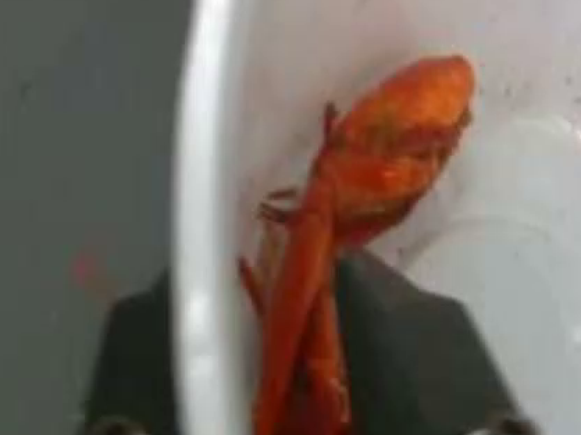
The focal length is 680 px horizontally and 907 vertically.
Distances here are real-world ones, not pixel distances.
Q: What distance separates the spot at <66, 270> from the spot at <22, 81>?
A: 4.4 cm.
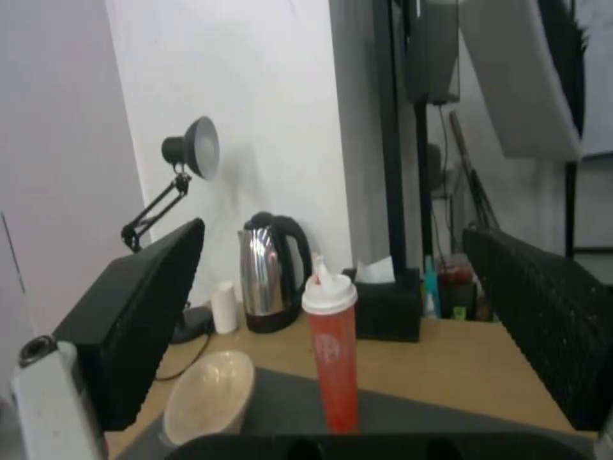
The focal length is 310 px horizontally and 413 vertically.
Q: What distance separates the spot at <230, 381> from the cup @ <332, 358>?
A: 24.9 cm.
